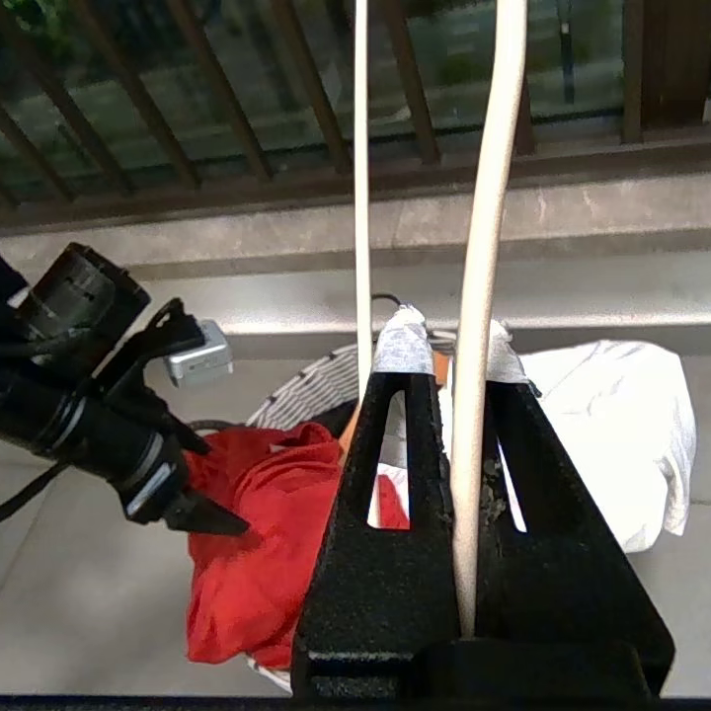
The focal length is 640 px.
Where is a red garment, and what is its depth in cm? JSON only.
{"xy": [268, 472], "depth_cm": 54.2}
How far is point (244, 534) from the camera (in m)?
0.512
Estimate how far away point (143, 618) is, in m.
0.985
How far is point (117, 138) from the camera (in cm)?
96.9
